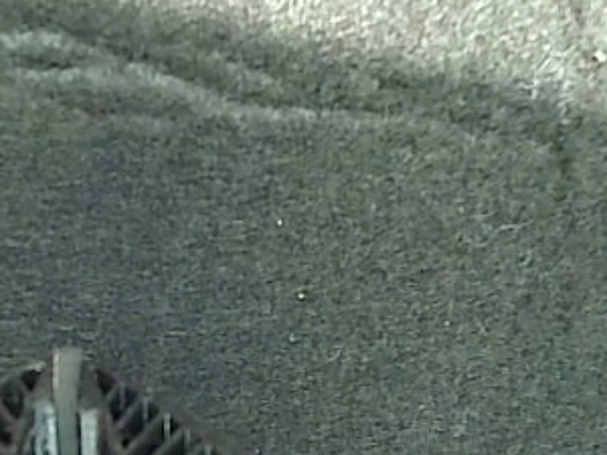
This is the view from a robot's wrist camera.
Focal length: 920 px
Between the spot at pixel (306, 156) and the spot at pixel (583, 431), which is further from where the shot was taken? Format: JSON Answer: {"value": "spot at pixel (583, 431)"}
Check whether the spot at pixel (535, 237) lies at a greater depth than the spot at pixel (134, 45). Format: JSON Answer: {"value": true}
I'm wondering how far the spot at pixel (583, 431) is from the spot at pixel (535, 237). [centimeters] No need to be exact. Format: JSON Answer: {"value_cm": 5}
Distance of the spot at pixel (160, 421) from camera < 8 centimeters? Format: JSON Answer: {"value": false}
How far is the spot at pixel (421, 150) from me, looking through this camera? [centimeters] No need to be exact. Format: JSON Answer: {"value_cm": 16}
Range to the spot at pixel (193, 405)? [centimeters] No need to be exact. Format: JSON Answer: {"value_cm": 18}
Measure the straight-line distance from the spot at pixel (306, 156) to the spot at pixel (193, 405). [centimeters] No need to be exact. Format: JSON Answer: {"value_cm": 6}
